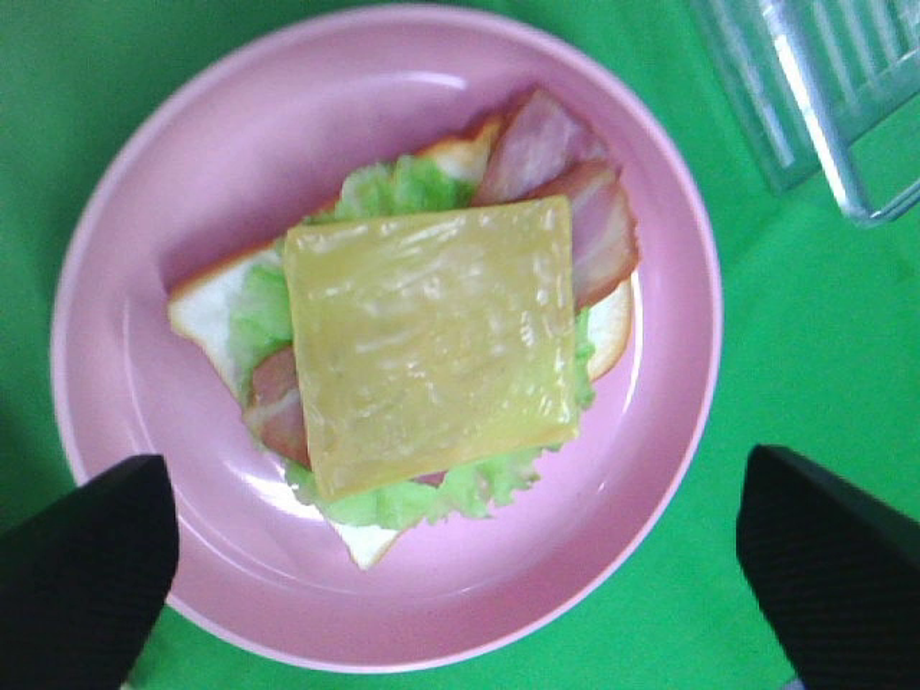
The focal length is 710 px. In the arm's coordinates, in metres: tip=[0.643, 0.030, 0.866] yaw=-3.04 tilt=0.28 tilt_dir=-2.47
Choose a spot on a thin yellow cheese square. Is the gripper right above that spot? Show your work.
Thin yellow cheese square: pixel (433, 316)
Where the gripper would land: (373, 350)
Error right in the picture ~ 0.018 m
Error up in the picture ~ 0.010 m
Picture right, in the arm's axes = (cos(yaw), sin(yaw)) = (cos(-3.04), sin(-3.04)) = (-0.995, -0.101)
Picture up, in the arm's axes = (-sin(yaw), cos(yaw)) = (0.101, -0.995)
Move = error right * picture right + error up * picture up = 0.018 * (-0.995, -0.101) + 0.010 * (0.101, -0.995) = (-0.017, -0.012) m
New position = tip + move = (0.643, 0.030) + (-0.017, -0.012) = (0.626, 0.018) m
Distance to move = sqrt((-0.017)**2 + (-0.012)**2) = 0.021 m
Lined up (within 0.02 m)? 0.021 >= 0.02, so no
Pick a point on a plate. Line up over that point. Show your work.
Plate: pixel (339, 92)
Where the gripper would land: (373, 350)
Error right in the picture ~ -0.007 m
Error up in the picture ~ 0.076 m
Picture right, in the arm's axes = (cos(yaw), sin(yaw)) = (cos(-3.04), sin(-3.04)) = (-0.995, -0.101)
Picture up, in the arm's axes = (-sin(yaw), cos(yaw)) = (0.101, -0.995)
Move = error right * picture right + error up * picture up = -0.007 * (-0.995, -0.101) + 0.076 * (0.101, -0.995) = (0.015, -0.075) m
New position = tip + move = (0.643, 0.030) + (0.015, -0.075) = (0.658, -0.045) m
Distance to move = sqrt(0.015**2 + (-0.075)**2) = 0.076 m
Lined up to begin with (within 0.02 m)? 0.076 >= 0.02, so no
